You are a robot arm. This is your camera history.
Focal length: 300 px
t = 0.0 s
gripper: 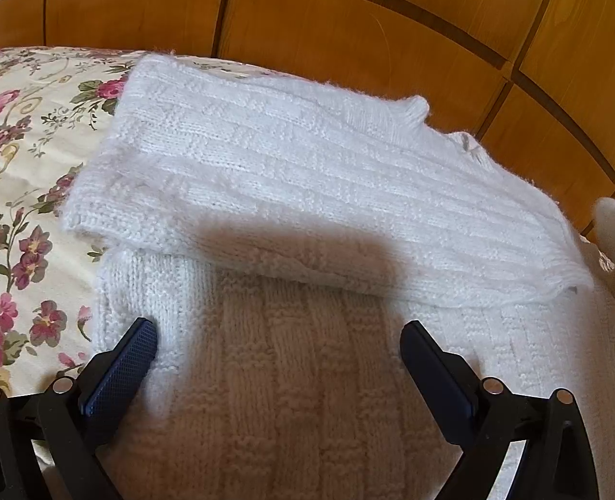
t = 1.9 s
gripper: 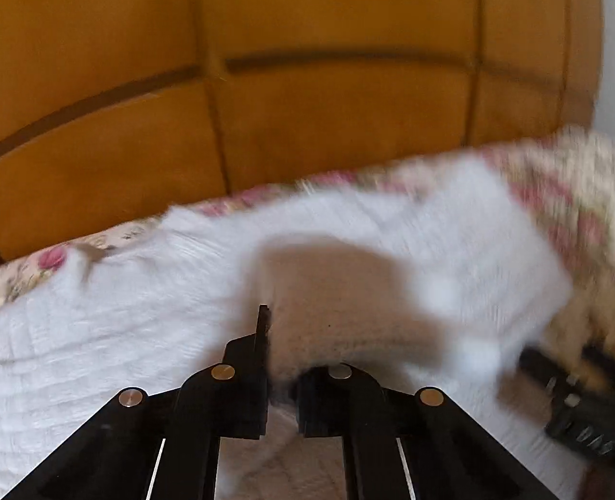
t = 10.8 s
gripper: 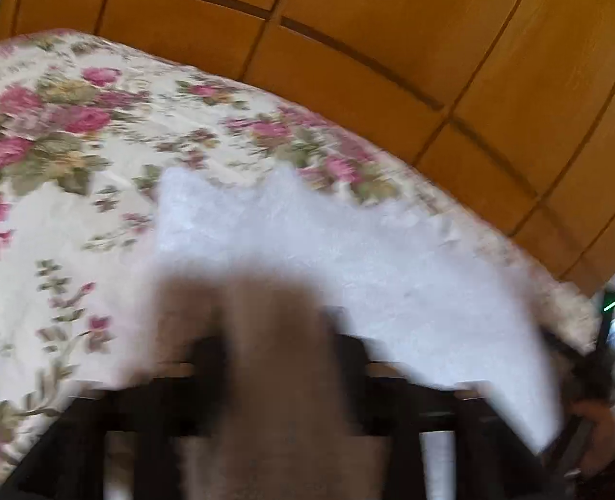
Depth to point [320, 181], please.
It's 304 millimeters away.
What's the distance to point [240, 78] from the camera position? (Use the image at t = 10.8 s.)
495 millimeters.
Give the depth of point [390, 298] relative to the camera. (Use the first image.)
128 millimeters or so.
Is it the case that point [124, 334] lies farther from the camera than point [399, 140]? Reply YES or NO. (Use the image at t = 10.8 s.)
NO
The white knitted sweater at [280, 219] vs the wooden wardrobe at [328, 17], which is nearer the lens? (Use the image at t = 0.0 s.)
The white knitted sweater is nearer.
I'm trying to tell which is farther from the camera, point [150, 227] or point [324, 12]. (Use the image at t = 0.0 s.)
I'd go with point [324, 12].
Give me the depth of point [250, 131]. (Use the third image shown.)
It's roughly 310 millimeters from the lens.
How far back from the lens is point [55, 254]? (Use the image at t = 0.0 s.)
95 millimeters or so.
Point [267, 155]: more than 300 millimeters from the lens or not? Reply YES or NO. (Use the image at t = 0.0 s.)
NO
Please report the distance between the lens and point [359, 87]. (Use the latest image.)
497 millimeters from the camera.
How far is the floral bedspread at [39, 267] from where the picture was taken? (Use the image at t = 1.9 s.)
Looks like 217 millimeters.
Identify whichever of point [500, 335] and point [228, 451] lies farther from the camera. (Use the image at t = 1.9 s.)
Point [500, 335] is more distant.
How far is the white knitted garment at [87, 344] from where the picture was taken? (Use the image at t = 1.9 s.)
It's 149 millimeters away.
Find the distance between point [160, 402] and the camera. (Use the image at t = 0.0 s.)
I'd estimate 79 millimeters.
